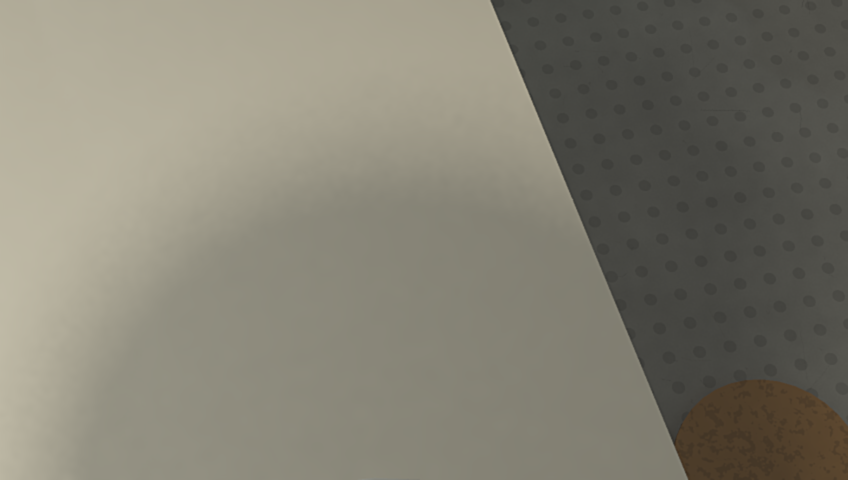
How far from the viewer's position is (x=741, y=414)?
692 millimetres

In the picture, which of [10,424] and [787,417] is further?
[787,417]

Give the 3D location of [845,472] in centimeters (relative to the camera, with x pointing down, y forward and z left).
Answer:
(11.5, 68.1, -20.8)

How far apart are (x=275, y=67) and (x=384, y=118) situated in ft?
0.079

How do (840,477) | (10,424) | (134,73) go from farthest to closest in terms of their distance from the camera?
(840,477), (134,73), (10,424)

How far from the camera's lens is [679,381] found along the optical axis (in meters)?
0.702

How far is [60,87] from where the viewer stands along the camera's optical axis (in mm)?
266

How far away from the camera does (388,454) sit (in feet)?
0.777

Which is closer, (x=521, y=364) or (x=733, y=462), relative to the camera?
(x=521, y=364)

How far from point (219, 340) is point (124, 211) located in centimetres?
3.2

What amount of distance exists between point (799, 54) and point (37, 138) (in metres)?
0.619

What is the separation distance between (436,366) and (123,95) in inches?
3.20

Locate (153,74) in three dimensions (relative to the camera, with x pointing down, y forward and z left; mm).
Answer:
(-32, 269, 53)

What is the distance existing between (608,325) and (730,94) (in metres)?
0.561

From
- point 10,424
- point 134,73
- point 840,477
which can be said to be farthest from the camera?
point 840,477

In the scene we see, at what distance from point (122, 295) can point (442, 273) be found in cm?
5.8

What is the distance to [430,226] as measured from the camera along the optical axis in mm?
258

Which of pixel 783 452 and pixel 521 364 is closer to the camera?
pixel 521 364

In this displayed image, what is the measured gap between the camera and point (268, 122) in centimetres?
26.6

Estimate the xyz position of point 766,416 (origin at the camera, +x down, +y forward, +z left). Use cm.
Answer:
(8.8, 69.2, -17.2)

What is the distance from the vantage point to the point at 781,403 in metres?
0.696

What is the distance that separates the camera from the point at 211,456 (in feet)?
0.770

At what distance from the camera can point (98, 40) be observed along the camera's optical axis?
0.272m
